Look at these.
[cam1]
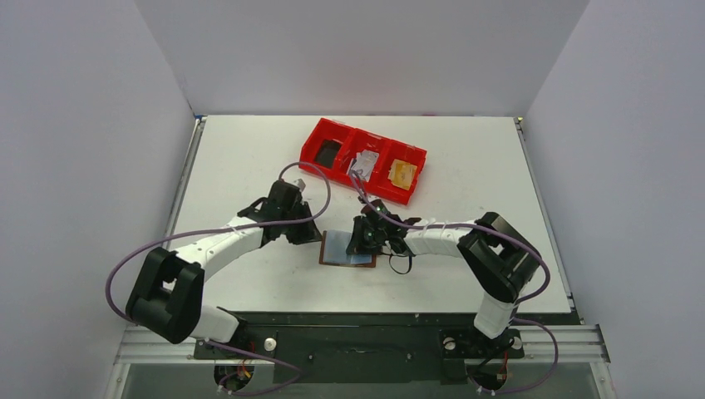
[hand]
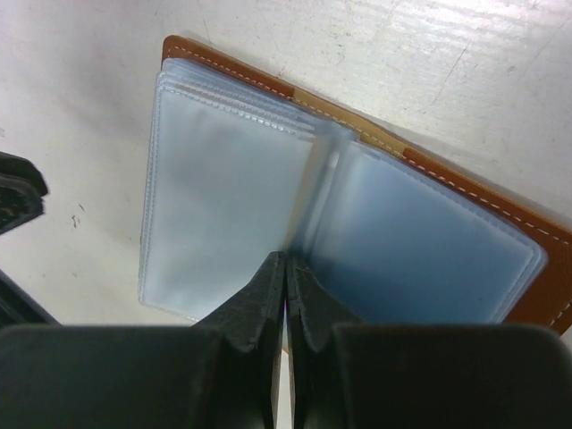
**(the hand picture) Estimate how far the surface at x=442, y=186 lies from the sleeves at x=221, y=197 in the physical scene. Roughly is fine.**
3 inches

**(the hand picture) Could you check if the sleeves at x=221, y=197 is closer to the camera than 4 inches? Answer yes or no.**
No

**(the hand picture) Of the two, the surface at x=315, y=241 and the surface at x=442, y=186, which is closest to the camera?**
The surface at x=442, y=186

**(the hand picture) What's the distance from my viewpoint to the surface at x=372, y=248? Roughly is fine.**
5 inches

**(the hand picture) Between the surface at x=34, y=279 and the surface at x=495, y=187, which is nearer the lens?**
The surface at x=495, y=187

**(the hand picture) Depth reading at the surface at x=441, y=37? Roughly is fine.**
4 inches

